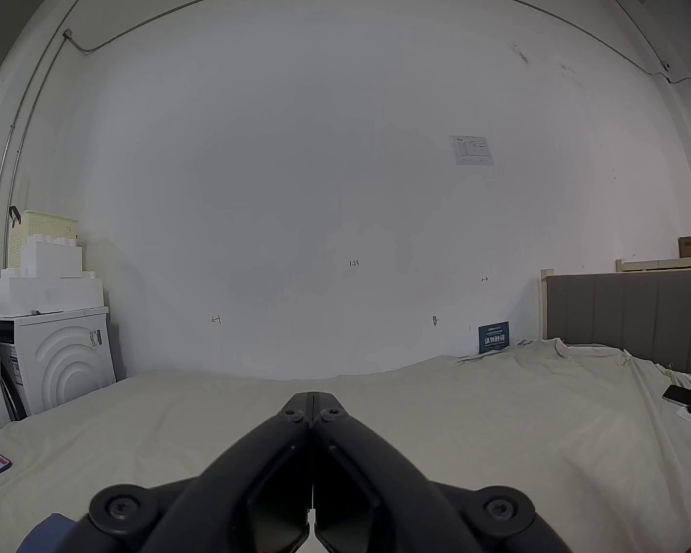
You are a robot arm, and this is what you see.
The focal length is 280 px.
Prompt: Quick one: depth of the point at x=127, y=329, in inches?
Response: 44.2 inches.

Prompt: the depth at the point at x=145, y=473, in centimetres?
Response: 36.6 centimetres.

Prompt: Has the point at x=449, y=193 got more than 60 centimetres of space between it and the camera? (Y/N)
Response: Y.

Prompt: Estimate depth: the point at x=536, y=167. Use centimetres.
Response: 122.7 centimetres.

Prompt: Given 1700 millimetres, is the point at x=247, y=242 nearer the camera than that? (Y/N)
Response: Y.

